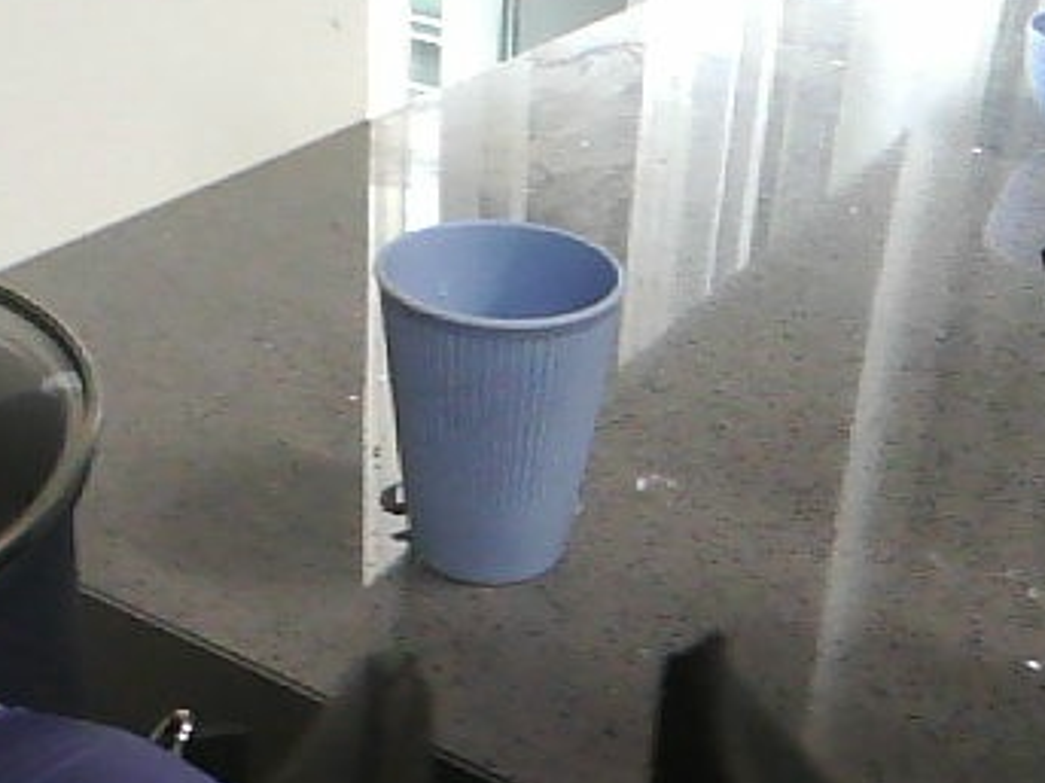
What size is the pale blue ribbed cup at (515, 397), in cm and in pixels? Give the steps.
True size ≈ 12.5 cm
Endpoints: (491, 220), (539, 574)
Apparent size = √((539 − 491)² + (574 − 220)²) = 357 px
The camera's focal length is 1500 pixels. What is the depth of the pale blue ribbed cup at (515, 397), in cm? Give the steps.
Distance from the camera = focal length × true size / apparent size = 1500 × 12.5 / 357 = 52.5 cm
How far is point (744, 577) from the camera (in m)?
0.539
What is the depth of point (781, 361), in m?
0.697
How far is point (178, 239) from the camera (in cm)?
75.7
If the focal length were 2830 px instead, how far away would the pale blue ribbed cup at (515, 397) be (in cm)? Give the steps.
Distance from the camera = focal length × true size / apparent size = 2830 × 12.5 / 357 = 99.1 cm
